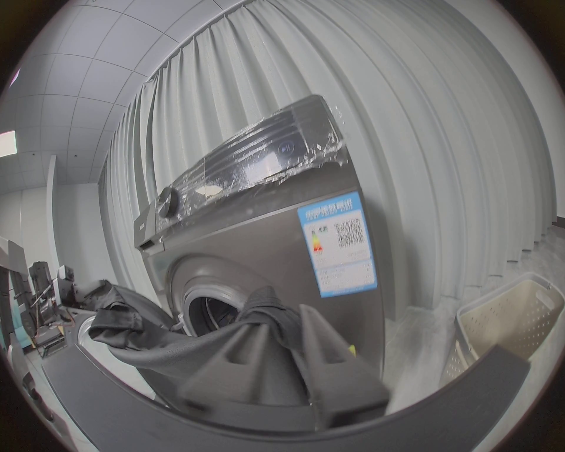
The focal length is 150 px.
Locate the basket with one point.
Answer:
(518, 317)

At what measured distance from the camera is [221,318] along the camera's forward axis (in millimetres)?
446

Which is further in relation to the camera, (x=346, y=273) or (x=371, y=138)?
(x=371, y=138)

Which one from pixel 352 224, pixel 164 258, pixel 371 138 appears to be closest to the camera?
pixel 352 224

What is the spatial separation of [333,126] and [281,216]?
0.112 m

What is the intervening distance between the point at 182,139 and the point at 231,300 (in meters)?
1.200

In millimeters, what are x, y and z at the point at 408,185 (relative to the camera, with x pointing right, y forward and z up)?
(581, 575, 186)

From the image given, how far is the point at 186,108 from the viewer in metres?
0.877

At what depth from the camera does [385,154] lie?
619mm

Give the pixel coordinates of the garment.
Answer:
(176, 347)

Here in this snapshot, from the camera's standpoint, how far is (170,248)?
273mm

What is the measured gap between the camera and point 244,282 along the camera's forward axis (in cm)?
22.2

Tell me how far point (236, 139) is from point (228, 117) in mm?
823

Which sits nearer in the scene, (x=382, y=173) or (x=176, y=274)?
(x=176, y=274)

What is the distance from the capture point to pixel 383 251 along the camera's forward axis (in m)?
0.631

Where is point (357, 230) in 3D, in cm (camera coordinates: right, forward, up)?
(7.6, 14.9, -0.5)

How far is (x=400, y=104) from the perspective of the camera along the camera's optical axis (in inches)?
18.60

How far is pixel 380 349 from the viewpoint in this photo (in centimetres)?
15.6

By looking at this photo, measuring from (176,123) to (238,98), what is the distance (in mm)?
577
